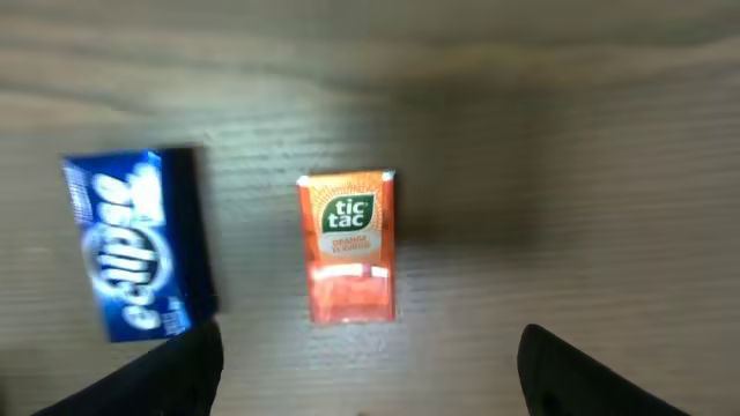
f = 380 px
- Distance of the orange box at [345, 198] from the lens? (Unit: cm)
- Approx. 15.7 centimetres.
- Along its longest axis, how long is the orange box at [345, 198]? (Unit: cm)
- Approx. 6.7 centimetres.
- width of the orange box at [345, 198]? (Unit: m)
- Approx. 0.038 metres.
